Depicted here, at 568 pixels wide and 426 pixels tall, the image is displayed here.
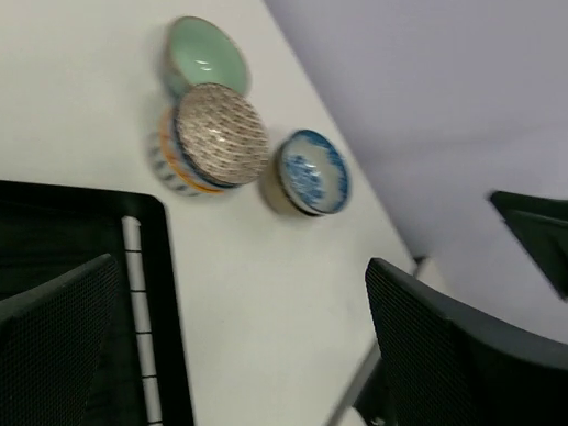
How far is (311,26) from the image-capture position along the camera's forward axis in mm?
794

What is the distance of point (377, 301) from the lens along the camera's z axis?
13.7 centimetres

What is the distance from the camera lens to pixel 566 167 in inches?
26.97

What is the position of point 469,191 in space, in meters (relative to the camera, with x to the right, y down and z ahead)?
(0.328, -0.038, 0.780)

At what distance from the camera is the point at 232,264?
1.690ft

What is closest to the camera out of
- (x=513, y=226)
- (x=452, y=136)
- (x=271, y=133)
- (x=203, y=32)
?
(x=513, y=226)

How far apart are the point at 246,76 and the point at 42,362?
52.2 centimetres

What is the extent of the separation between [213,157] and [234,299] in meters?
0.170

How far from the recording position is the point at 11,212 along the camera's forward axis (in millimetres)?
330

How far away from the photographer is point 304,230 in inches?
24.51

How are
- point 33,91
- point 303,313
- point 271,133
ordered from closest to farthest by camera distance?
point 33,91 → point 303,313 → point 271,133

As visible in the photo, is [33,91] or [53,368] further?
[33,91]

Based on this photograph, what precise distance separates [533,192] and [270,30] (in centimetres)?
51.0

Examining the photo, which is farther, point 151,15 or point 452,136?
point 452,136

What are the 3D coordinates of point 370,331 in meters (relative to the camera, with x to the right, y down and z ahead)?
(0.129, 0.177, 0.654)

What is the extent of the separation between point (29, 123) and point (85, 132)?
54 mm

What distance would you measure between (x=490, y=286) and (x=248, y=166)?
59.4 centimetres

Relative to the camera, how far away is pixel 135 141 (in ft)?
1.558

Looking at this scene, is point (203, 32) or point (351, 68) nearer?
point (203, 32)

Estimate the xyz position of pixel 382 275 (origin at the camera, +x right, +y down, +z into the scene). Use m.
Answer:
(0.030, 0.019, 0.132)

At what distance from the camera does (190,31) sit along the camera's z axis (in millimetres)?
509

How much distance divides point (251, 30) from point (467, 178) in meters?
0.448

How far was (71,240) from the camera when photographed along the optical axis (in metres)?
0.360
